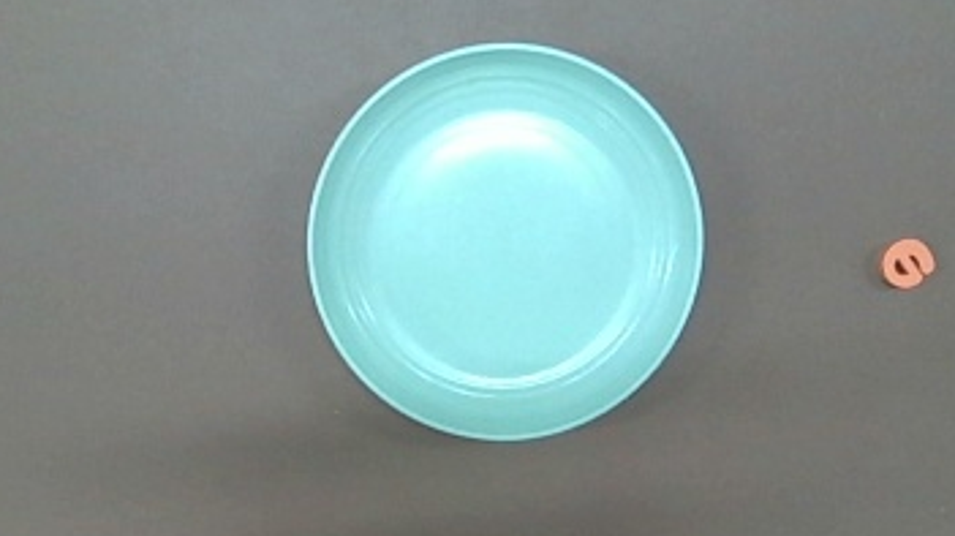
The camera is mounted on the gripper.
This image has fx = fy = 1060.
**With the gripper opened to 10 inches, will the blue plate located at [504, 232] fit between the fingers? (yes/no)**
yes

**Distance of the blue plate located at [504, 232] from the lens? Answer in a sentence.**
The camera is separated from the blue plate located at [504, 232] by 21.4 inches.

